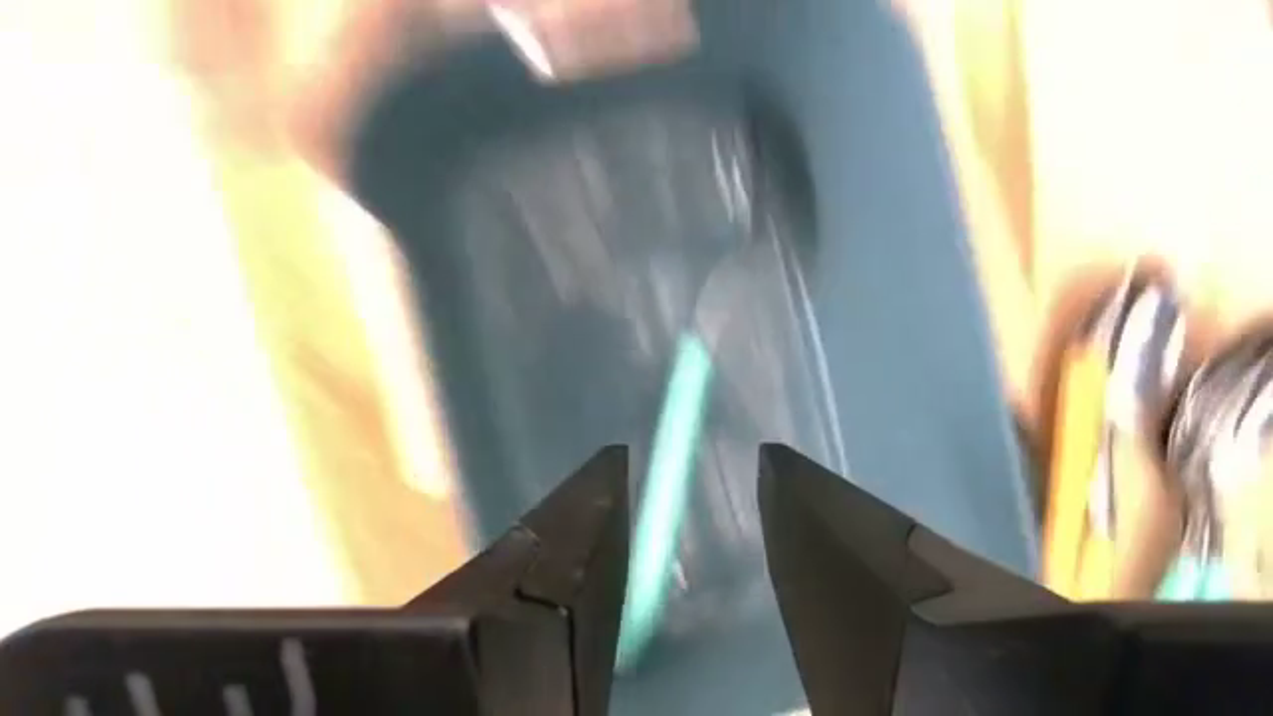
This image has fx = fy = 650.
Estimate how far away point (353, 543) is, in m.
0.22
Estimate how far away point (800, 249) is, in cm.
23.1
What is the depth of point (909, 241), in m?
0.23
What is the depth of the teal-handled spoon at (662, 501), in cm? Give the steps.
Physical span ≈ 11.8 cm
Edge pixels: (632, 669), (694, 333)
Span in pixels = √((694 − 632)² + (669 − 333)²) = 342 px
Distance = focal length × physical span / span in pixels = 650 × 11.8 / 342 = 22.4 cm
